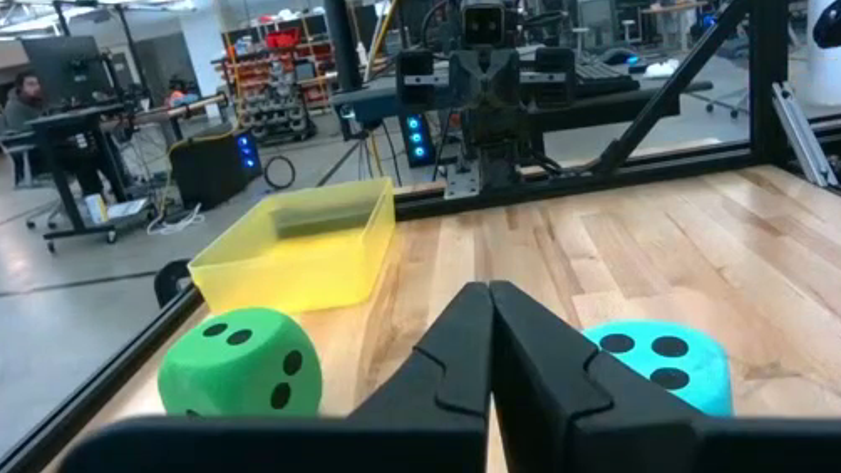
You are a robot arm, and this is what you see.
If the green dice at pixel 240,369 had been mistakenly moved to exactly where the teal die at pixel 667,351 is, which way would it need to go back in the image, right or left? left
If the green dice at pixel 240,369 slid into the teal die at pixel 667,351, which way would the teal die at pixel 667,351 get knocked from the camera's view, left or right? right
